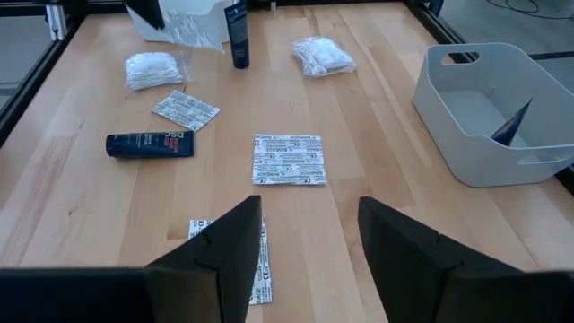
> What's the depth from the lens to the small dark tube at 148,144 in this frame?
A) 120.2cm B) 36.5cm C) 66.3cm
B
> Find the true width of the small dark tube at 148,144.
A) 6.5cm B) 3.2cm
B
